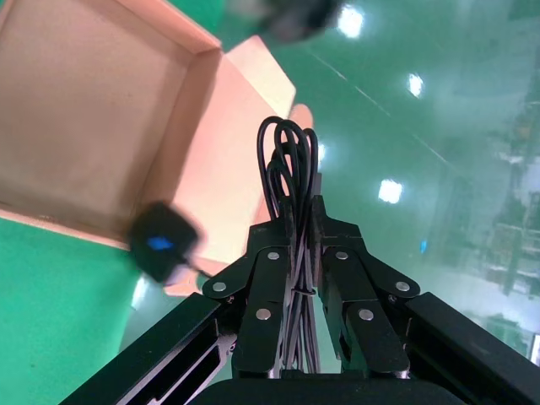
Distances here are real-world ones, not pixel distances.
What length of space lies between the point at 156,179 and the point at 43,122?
0.120 m

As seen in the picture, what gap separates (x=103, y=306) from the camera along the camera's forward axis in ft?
1.338

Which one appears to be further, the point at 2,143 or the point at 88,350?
the point at 88,350

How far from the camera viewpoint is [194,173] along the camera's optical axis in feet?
1.401

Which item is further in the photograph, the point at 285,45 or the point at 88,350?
the point at 285,45

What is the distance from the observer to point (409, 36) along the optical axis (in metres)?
0.779

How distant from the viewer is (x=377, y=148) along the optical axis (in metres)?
0.739

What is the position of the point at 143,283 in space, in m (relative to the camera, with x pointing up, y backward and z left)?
(-0.095, -0.435, 0.149)

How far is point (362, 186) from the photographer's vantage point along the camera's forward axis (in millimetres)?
717

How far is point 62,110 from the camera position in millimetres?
358

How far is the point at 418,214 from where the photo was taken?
900 millimetres

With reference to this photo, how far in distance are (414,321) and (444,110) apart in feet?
3.211

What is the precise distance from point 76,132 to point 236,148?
18.6 cm

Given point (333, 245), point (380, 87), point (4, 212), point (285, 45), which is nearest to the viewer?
point (333, 245)

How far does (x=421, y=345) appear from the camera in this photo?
91 mm

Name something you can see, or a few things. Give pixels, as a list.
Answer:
- coiled thin cable [288,156]

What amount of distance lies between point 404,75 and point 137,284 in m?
0.672

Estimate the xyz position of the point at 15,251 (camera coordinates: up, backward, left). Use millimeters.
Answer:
(-46, -348, 238)
